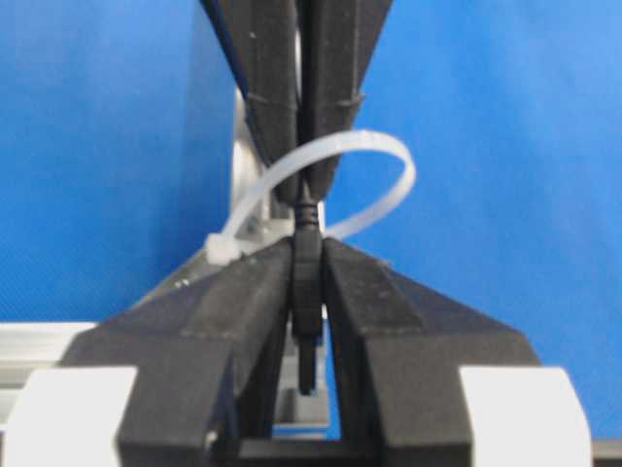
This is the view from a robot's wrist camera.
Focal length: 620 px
In this picture, how far from the camera is pixel (549,264)?
Options: 84mm | 135mm | 217mm | 350mm
217mm
Tell me the distance from the viewpoint to pixel (506,85).
Options: 47mm | 82mm | 145mm | 256mm
256mm
How far into the scene is pixel (527,166), counting from the camera?
Options: 67mm | 237mm | 36mm | 126mm
237mm
How far back is pixel (548,231) relative to pixel (269,114), as seen by the camera?
Options: 299mm | 83mm | 565mm | 158mm
83mm
depth from camera for pixel (328,209)
Options: 223mm | 895mm | 1793mm | 446mm
223mm
